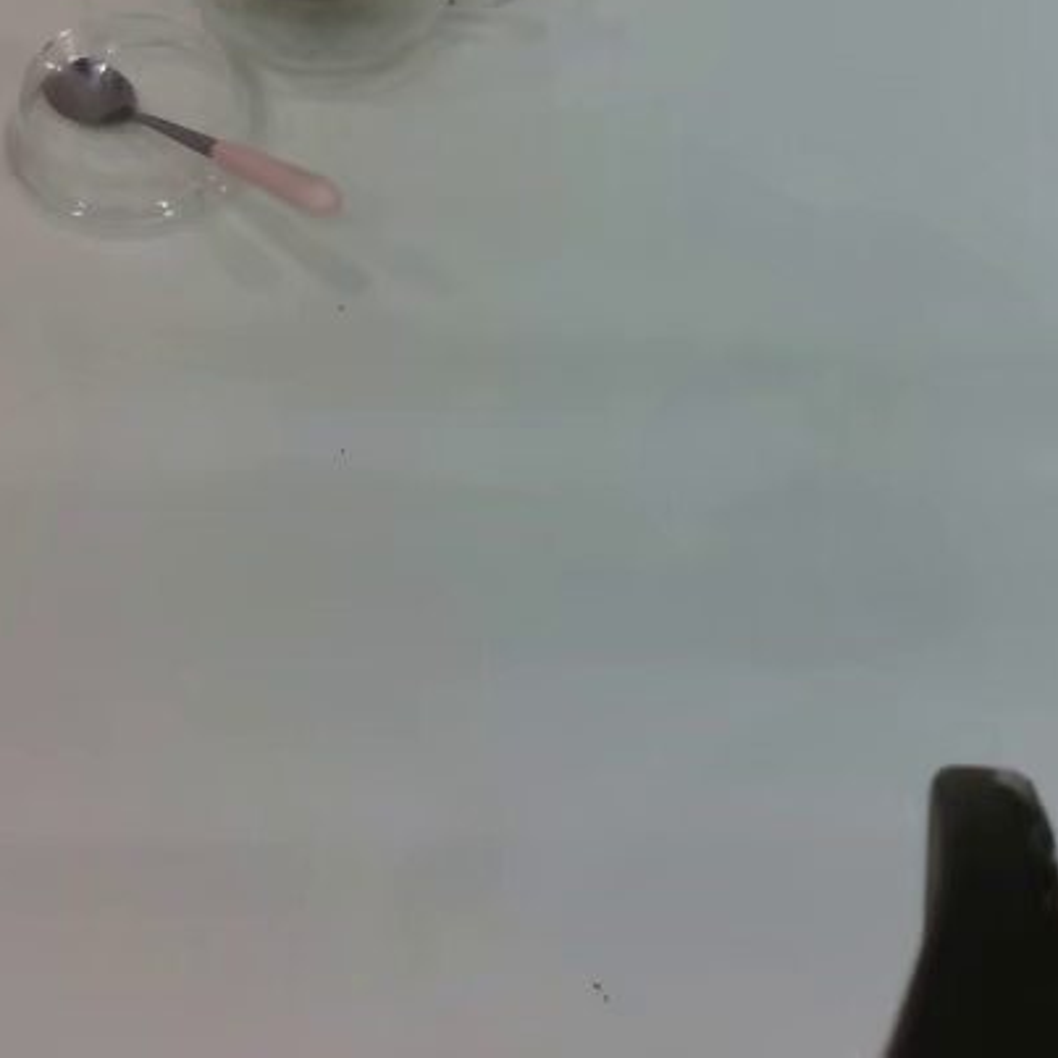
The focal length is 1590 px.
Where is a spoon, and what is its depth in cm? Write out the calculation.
Position in the image: (90, 93)
Edge pixels: (53, 74), (332, 213)
Apparent size = sqrt((332 - 53)^2 + (213 - 74)^2) = 312 px
Actual size: about 11.6 cm
Depth = focal length * actual size / apparent size = 1590 * 11.6 / 312 = 59.1 cm
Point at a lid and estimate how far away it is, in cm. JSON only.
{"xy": [114, 177], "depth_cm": 55.8}
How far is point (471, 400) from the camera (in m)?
0.53
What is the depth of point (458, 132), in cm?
57.7
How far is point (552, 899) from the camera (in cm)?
45.1
